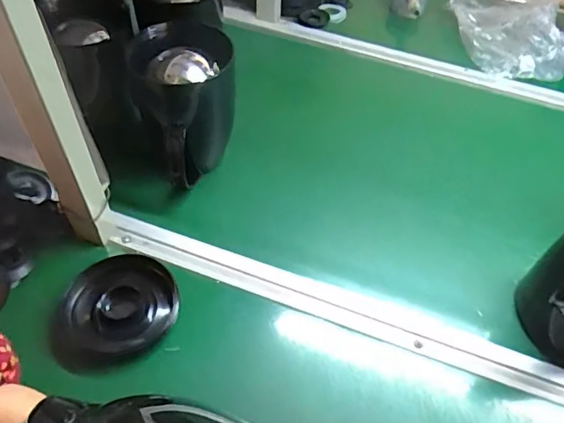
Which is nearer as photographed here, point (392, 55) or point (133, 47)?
point (133, 47)

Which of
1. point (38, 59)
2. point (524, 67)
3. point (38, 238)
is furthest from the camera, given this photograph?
point (524, 67)

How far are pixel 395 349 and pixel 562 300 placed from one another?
0.608 ft

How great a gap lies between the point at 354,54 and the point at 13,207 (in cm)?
65.1

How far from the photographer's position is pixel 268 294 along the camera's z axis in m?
0.599

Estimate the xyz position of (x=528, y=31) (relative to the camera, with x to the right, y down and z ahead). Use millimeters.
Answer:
(471, -344, 904)

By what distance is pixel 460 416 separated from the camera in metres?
0.525

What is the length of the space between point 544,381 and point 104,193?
1.812ft

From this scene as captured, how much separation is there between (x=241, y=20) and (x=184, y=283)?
23.65 inches

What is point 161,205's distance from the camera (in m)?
0.684

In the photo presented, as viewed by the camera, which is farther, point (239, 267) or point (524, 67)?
point (524, 67)

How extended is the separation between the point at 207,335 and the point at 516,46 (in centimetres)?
80.2

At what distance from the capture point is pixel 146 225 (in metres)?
0.653

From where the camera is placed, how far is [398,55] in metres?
0.923

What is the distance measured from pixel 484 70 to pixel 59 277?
2.637ft

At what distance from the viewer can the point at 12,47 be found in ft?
1.422

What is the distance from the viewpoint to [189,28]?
63.3 cm

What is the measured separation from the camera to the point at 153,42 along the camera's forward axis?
631 millimetres

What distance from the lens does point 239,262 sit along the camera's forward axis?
2.045 ft

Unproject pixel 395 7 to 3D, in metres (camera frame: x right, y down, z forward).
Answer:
(0.243, -0.438, 1.027)

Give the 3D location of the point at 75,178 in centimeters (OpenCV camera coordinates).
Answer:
(-22.9, -3.7, 55.4)

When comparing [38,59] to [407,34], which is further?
[407,34]

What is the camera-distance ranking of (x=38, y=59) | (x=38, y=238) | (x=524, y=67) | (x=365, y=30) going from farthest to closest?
1. (x=365, y=30)
2. (x=524, y=67)
3. (x=38, y=238)
4. (x=38, y=59)
